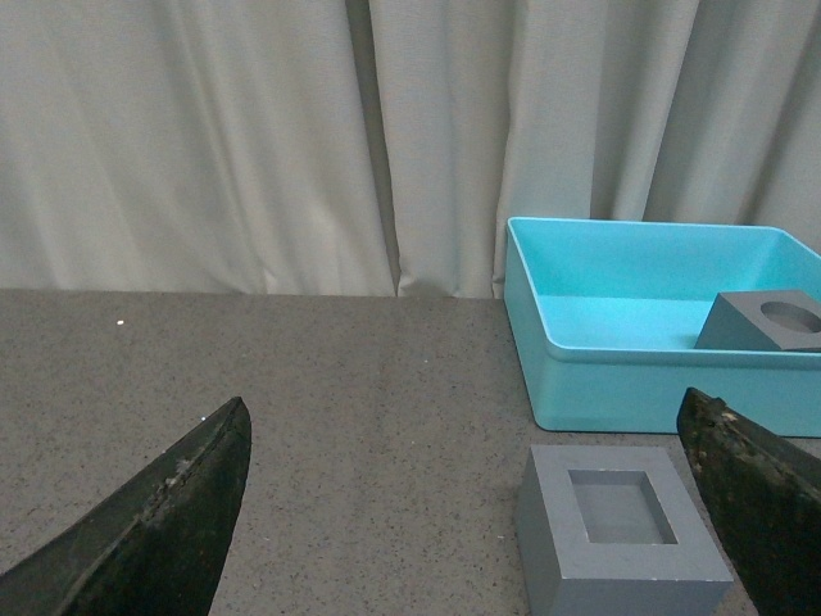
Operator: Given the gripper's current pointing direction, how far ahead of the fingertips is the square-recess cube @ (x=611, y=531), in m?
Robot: About 0.120 m, forward only.
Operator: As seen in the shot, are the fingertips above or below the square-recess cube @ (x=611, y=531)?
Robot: The fingertips appear above the square-recess cube @ (x=611, y=531) in the shot.
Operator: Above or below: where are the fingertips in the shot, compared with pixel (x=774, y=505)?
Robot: The fingertips appear above pixel (x=774, y=505) in the shot.
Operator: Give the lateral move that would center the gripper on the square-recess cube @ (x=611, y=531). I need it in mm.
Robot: 111 mm right.
